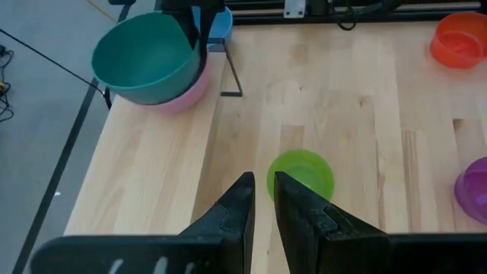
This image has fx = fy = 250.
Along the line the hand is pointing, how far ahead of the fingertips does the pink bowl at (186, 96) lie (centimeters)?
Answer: About 26.0 centimeters.
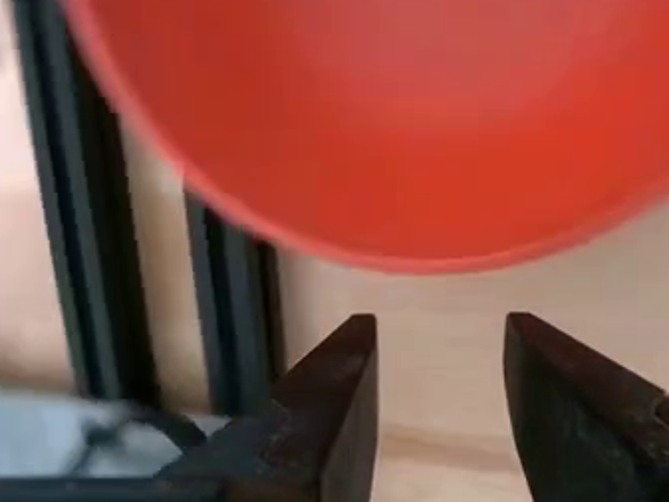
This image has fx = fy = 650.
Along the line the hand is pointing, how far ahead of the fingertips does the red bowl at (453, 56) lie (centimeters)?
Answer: About 9.1 centimeters.
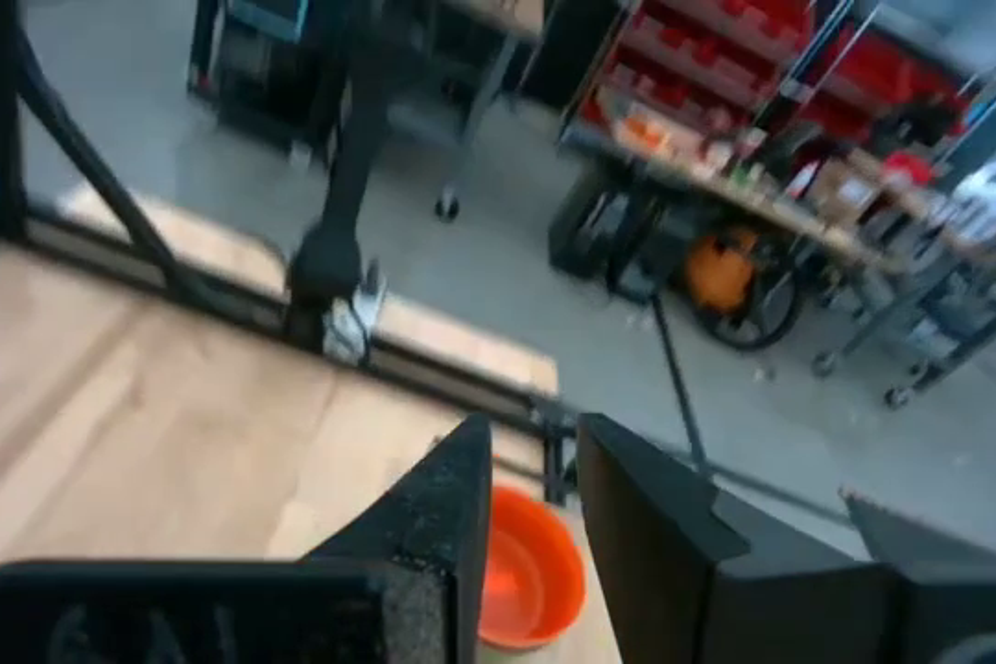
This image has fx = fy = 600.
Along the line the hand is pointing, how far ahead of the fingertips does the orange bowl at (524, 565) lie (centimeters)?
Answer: About 26.2 centimeters.
